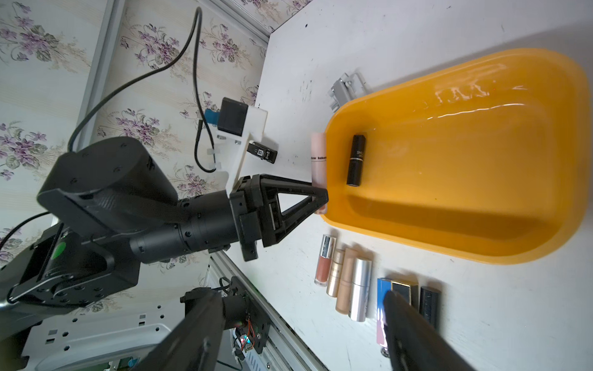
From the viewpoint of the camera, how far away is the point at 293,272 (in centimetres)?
41.4

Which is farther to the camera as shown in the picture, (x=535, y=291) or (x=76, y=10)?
(x=76, y=10)

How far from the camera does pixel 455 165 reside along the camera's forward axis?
0.774 feet

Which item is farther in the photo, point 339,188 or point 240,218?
point 339,188

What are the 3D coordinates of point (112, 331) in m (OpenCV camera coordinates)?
(-0.288, 0.213, 0.333)

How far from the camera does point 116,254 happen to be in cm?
19.6

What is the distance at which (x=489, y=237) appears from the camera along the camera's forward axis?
0.205 meters

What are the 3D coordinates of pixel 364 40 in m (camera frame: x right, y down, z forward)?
(0.125, -0.246, 0.381)

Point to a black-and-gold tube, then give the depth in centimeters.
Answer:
(403, 286), 23.8 centimeters

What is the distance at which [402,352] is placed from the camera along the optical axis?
0.079m

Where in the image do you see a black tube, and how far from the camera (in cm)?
(429, 303), 21.9 cm

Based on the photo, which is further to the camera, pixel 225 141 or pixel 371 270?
pixel 371 270

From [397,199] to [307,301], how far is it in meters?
0.228

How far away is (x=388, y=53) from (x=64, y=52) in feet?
2.306

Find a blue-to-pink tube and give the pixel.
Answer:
(380,289)

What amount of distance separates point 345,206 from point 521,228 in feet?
0.637

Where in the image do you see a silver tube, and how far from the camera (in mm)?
(359,289), 282 mm

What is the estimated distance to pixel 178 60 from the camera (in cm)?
63.1

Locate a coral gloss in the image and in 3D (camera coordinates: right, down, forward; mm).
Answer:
(324, 260), at (45, 111, 337)

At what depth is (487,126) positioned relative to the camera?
0.220 m

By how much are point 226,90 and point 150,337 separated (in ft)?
2.152

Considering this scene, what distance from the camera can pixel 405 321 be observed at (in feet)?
0.249
